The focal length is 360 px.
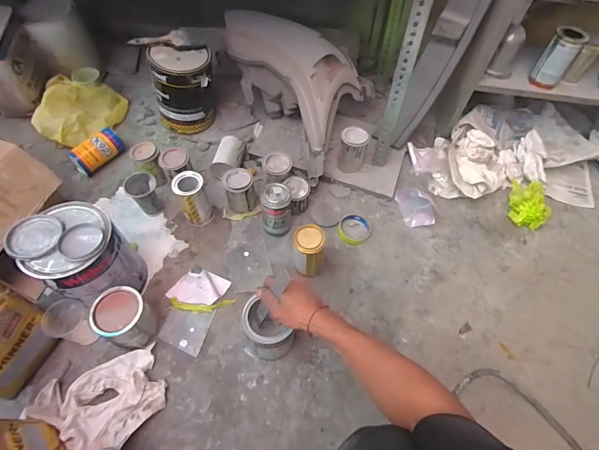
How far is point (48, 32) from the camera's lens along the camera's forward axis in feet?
3.60

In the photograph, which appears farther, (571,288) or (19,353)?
(571,288)

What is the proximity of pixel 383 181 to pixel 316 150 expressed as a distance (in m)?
0.22

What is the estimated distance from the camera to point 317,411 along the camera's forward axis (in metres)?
0.71

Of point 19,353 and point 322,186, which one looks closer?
point 19,353

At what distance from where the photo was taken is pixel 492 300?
2.786 feet

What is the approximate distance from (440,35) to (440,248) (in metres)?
0.53

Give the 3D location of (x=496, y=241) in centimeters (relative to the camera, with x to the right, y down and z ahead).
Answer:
(52.4, 4.4, 94.1)

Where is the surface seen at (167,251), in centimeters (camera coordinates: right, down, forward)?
(-32.7, 6.6, 90.4)

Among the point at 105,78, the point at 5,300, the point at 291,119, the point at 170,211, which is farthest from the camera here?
the point at 105,78

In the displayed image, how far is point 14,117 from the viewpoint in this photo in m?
1.20

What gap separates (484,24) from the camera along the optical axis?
0.89 m

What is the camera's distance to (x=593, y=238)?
0.97 m

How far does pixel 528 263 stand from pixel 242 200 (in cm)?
75.7

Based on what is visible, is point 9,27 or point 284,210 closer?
point 284,210

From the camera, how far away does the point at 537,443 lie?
26.61 inches

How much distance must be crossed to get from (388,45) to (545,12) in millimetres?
478

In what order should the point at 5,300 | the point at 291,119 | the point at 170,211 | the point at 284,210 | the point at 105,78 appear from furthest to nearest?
1. the point at 105,78
2. the point at 291,119
3. the point at 170,211
4. the point at 284,210
5. the point at 5,300

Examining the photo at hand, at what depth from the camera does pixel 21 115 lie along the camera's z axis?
3.949 ft

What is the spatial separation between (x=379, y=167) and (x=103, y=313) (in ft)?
2.53

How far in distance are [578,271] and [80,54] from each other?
1.60m

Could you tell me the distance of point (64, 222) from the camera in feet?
2.27

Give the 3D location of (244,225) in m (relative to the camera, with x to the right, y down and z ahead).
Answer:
(-0.144, 0.003, 0.945)
